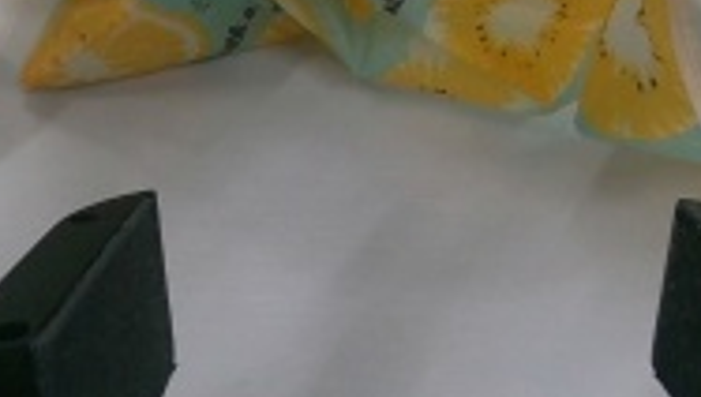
Pixel (28, 365) has a depth from the camera of 2.8 in.
Along the camera's viewing axis, pixel (586, 16) is 7.2 in out.
Of the two, pixel (256, 368) and pixel (384, 28), the one nearest the camera is pixel (256, 368).
Seen from the camera, pixel (106, 5) lies at a depth of 7.1 in.
Measured from the camera, pixel (642, 372) is 6.6 in away.
Pixel (391, 84) lies at roughly 7.8 in from the camera.
